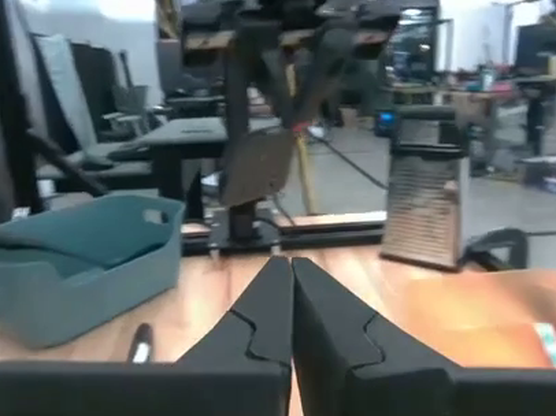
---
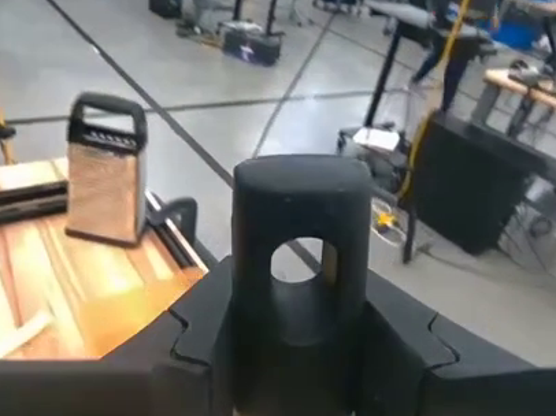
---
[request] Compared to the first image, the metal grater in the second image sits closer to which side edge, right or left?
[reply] left
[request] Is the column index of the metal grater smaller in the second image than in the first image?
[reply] yes
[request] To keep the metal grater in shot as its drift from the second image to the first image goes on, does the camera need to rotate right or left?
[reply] right
